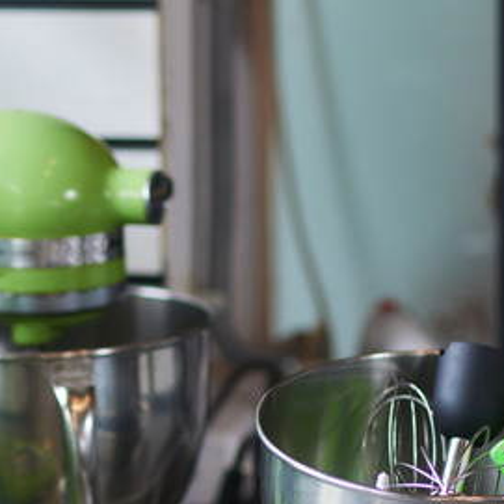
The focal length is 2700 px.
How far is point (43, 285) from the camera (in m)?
1.808
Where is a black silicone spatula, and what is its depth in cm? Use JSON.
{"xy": [471, 400], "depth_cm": 170.2}
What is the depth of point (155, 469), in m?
1.882
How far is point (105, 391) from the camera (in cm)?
184.1
